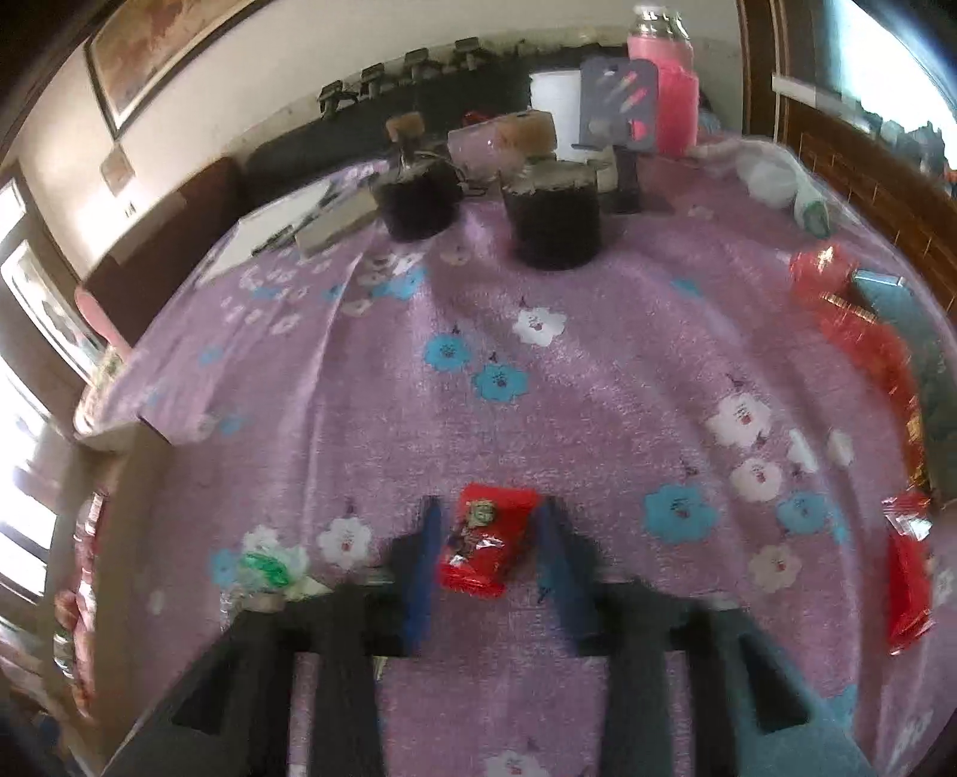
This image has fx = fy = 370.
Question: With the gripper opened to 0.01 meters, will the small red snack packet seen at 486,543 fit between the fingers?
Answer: No

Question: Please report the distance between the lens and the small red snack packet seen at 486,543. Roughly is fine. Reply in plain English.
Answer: The camera's distance to the small red snack packet seen at 486,543 comes out to 0.12 meters.

